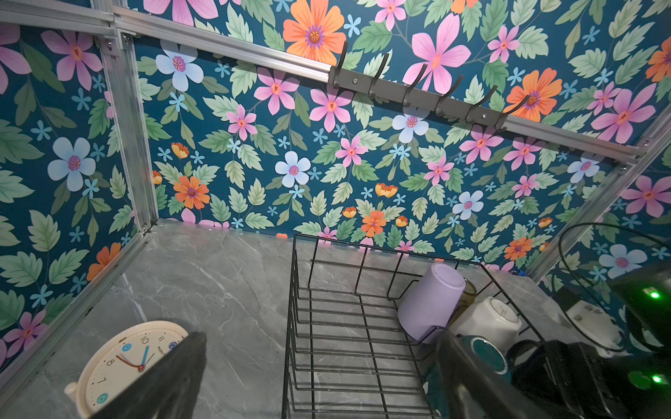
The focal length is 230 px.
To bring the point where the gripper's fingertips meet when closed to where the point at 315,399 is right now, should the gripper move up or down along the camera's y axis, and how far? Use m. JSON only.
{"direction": "down", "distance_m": 0.216}

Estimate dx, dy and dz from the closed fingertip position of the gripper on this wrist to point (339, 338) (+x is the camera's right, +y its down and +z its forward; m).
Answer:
(0.033, 0.172, 0.347)

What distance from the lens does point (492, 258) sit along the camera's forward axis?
0.770m

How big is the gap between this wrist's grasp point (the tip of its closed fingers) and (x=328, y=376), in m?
0.357

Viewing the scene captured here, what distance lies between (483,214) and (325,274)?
19.69 inches

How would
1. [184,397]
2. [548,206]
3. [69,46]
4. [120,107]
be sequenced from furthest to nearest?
1. [548,206]
2. [120,107]
3. [69,46]
4. [184,397]

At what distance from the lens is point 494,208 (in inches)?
26.74

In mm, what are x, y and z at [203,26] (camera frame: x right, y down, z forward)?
(-221, -325, 438)

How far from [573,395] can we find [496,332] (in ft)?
0.410

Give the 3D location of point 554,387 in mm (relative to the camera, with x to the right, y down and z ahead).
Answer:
(273, 191, 274)

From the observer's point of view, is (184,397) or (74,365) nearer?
(184,397)

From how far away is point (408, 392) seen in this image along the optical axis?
387 mm

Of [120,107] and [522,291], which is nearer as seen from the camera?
[120,107]

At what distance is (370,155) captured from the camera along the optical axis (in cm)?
58.5

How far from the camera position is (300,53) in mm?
467

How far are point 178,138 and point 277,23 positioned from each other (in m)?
0.315

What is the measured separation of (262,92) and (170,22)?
0.598 ft

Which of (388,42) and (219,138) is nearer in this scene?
(388,42)

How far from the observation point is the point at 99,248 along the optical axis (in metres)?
0.493

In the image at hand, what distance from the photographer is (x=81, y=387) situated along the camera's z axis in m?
0.281

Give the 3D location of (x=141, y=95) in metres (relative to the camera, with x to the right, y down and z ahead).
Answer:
(-0.378, -0.230, 0.491)

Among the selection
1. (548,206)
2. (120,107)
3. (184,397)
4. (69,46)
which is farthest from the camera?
(548,206)

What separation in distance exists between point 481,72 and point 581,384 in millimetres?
515

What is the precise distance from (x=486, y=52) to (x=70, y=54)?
0.747 metres

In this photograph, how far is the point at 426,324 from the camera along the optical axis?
43.0 centimetres

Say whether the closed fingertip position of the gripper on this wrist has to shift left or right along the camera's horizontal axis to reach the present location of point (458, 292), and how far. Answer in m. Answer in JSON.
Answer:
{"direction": "right", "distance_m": 0.233}

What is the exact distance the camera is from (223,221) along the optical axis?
0.646 metres
